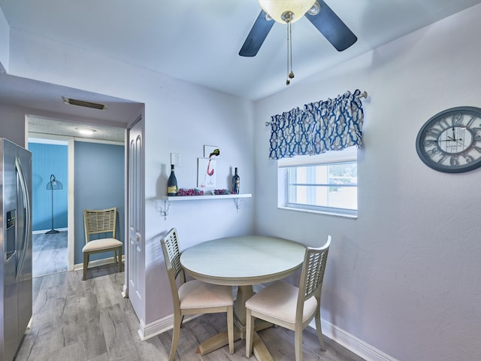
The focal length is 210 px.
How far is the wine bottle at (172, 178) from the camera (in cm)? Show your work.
Edge pixels: (172, 164), (172, 196)
Actual span ≈ 30.1 cm
Span in the image = 196 − 164 = 32 px
Distance from the camera = focal length × actual span / span in the image = 210 × 30.1 / 32 = 197.5 cm
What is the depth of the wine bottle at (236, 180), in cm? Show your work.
Edge pixels: (236, 167), (235, 194)
Actual span ≈ 32.0 cm
Span in the image = √((236 − 235)² + (194 − 167)²) = 27 px
Distance from the camera = focal length × actual span / span in the image = 210 × 32.0 / 27 = 248.9 cm
